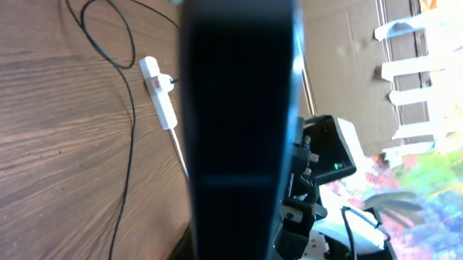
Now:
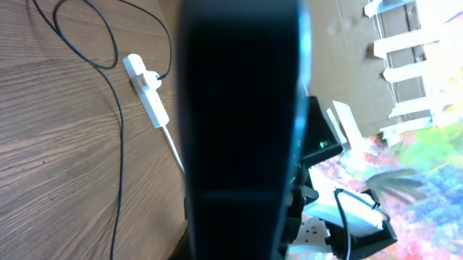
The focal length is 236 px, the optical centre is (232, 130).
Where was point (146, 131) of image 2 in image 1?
[155, 131]
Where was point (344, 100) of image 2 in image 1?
[349, 119]
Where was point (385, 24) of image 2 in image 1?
[393, 49]
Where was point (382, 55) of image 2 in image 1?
[389, 78]
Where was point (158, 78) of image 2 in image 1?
[171, 81]
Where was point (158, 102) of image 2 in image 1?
[168, 104]
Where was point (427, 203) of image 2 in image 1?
[425, 228]
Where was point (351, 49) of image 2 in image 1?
[360, 69]
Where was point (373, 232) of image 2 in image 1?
[374, 252]
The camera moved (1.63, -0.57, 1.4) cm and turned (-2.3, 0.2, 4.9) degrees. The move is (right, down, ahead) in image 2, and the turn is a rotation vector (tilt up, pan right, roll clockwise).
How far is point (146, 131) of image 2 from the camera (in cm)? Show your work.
In image 1: (155, 131)
Lens distortion: small
Without the rotation = (155, 131) rotated by (2.3, -0.2, -4.9) degrees = (154, 128)
Disparity in x = 154 − 146 = 8 px, too small to triangulate
Depth ≈ 62.1 cm
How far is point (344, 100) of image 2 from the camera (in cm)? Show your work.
In image 1: (349, 119)
Lens distortion: small
Without the rotation = (349, 119) rotated by (2.3, -0.2, -4.9) degrees = (347, 100)
Disparity in x = 347 − 344 = 3 px, too small to triangulate
Depth ≈ 93.5 cm
